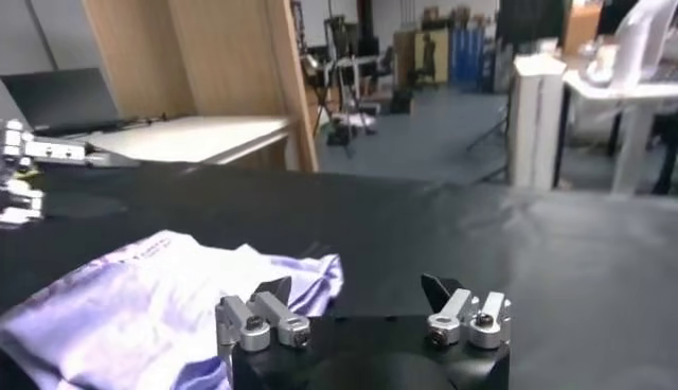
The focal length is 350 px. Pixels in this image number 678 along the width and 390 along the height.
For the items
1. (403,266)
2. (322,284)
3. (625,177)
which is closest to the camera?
(322,284)

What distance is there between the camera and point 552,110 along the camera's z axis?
1.050 m

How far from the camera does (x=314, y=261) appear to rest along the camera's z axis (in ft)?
1.257

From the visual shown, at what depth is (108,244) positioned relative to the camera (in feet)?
1.665

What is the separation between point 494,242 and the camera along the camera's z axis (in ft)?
1.326

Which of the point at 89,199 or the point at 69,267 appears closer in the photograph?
the point at 69,267

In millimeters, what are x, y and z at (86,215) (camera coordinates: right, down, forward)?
(-456, 27, 619)

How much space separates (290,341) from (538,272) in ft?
0.976

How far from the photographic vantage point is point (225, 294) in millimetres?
322

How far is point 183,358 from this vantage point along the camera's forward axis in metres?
0.261

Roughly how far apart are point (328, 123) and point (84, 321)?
15.051ft

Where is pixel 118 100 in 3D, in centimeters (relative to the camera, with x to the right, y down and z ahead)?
(-135.3, -61.0, 209.7)

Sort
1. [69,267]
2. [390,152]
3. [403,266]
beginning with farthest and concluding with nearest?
[390,152] → [69,267] → [403,266]

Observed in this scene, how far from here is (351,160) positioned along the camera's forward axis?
339.9 centimetres

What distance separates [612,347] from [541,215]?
20.9 centimetres

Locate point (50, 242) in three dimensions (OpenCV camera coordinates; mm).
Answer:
(-455, 64, 540)

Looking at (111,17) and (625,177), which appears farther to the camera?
(111,17)

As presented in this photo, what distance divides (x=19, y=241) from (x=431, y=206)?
2.135 feet

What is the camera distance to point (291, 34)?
110.8 centimetres

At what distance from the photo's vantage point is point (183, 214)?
1.884 ft

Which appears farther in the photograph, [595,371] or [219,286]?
[219,286]

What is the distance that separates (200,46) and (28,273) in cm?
147.8

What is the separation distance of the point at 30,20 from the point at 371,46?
15.254ft
